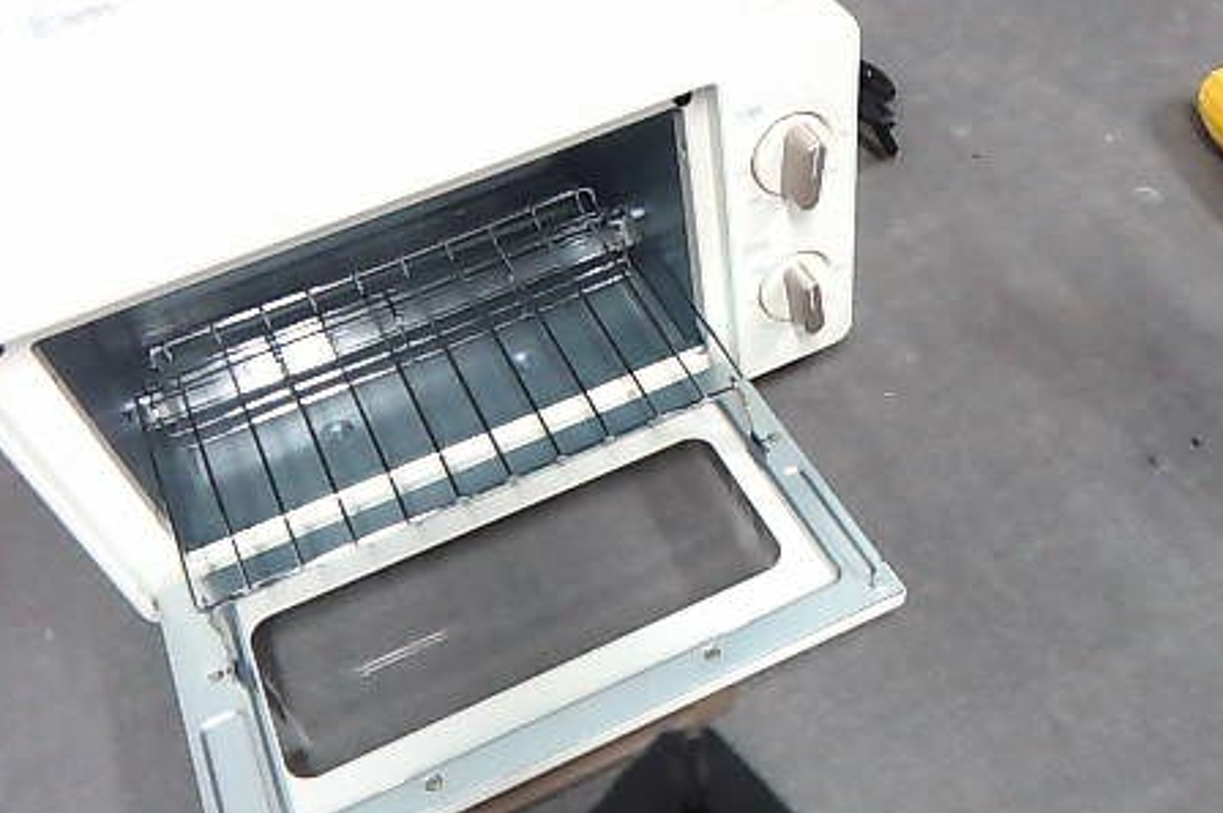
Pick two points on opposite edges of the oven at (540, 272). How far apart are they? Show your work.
True size ≈ 35.6 cm
Edges: (50, 502), (854, 126)
Apparent size = √((854 − 50)² + (502 − 126)²) = 888 px
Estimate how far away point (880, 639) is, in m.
0.56
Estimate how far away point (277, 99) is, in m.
0.49
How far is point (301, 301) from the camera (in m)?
0.64
